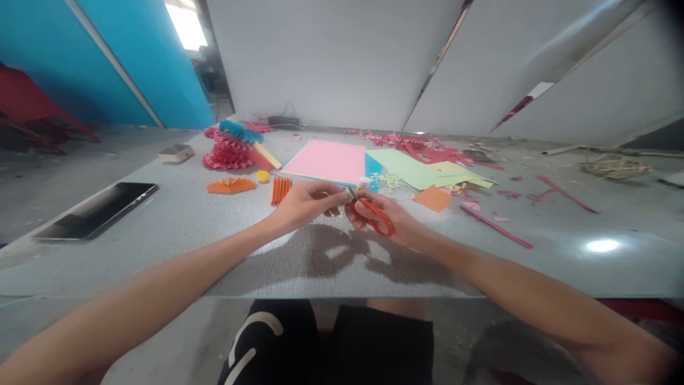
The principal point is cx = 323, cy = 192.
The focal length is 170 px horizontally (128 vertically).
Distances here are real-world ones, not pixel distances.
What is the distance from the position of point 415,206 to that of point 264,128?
2.343 feet

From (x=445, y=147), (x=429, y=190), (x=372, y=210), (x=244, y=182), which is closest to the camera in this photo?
(x=372, y=210)

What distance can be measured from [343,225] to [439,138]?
2.830 ft

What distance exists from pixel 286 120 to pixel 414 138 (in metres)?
0.597

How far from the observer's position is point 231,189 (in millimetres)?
381

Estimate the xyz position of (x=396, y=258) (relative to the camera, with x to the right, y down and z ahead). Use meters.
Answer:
(0.120, 0.144, 0.280)

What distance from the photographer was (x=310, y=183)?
238mm

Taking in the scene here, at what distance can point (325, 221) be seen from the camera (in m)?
0.336

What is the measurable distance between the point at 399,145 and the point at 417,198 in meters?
0.414

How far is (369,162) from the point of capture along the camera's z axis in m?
0.566

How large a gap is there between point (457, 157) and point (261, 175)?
73.1cm

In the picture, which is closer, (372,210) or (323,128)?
(372,210)

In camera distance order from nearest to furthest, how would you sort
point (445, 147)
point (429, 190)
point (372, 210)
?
1. point (372, 210)
2. point (429, 190)
3. point (445, 147)

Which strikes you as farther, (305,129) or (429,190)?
(305,129)

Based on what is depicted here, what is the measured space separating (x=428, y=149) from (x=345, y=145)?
34.4cm

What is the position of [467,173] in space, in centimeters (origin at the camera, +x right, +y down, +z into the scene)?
(44.6, -7.9, 52.5)

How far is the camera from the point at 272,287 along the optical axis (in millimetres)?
230

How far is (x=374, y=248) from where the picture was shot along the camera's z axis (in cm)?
29.2

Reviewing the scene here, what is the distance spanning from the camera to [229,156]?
451mm

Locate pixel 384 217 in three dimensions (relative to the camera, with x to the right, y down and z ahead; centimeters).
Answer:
(7.9, 4.2, 21.7)

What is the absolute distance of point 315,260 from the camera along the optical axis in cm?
26.6

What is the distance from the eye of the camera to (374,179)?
47.0cm
